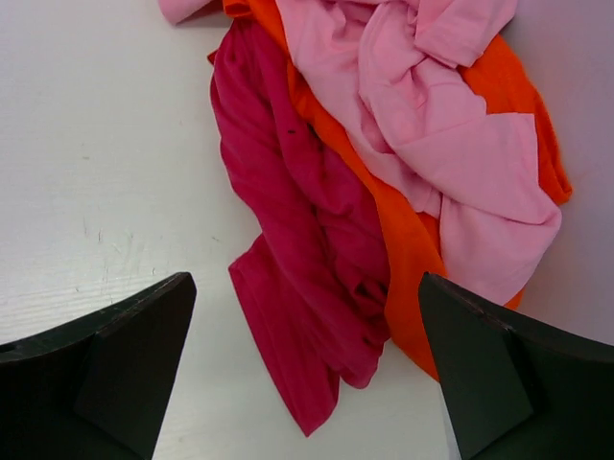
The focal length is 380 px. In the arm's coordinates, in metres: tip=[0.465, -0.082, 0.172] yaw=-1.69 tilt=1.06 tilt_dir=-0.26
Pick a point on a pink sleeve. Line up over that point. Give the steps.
Pink sleeve: at (455, 29)
Where the gripper would land: (260, 291)
Offset right in the picture ≈ 0.133 m
Offset up in the picture ≈ 0.193 m
Picture right, in the arm's axes = (cos(yaw), sin(yaw)) = (cos(-1.69), sin(-1.69)) = (-0.119, -0.993)
Picture up, in the arm's axes = (-sin(yaw), cos(yaw)) = (0.993, -0.119)
Move = offset right * picture right + offset up * picture up = 0.133 * (-0.119, -0.993) + 0.193 * (0.993, -0.119) = (0.176, -0.155) m
Target = tip + move = (0.465, -0.082) + (0.176, -0.155) = (0.641, -0.237) m
Distance to move = sqrt(0.176^2 + (-0.155)^2) = 0.235 m
Lined up before the move (within 0.02 m)? 0.235 >= 0.02, so no
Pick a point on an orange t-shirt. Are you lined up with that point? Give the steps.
Orange t-shirt: at (495, 77)
Where the gripper would land: (260, 291)
Offset right in the picture ≈ 0.164 m
Offset up in the picture ≈ 0.157 m
Picture right, in the arm's axes = (cos(yaw), sin(yaw)) = (cos(-1.69), sin(-1.69)) = (-0.119, -0.993)
Picture up, in the arm's axes = (-sin(yaw), cos(yaw)) = (0.993, -0.119)
Move = offset right * picture right + offset up * picture up = 0.164 * (-0.119, -0.993) + 0.157 * (0.993, -0.119) = (0.136, -0.182) m
Target = tip + move = (0.465, -0.082) + (0.136, -0.182) = (0.601, -0.264) m
Distance to move = sqrt(0.136^2 + (-0.182)^2) = 0.227 m
Lined up (within 0.02 m)? 0.227 >= 0.02, so no
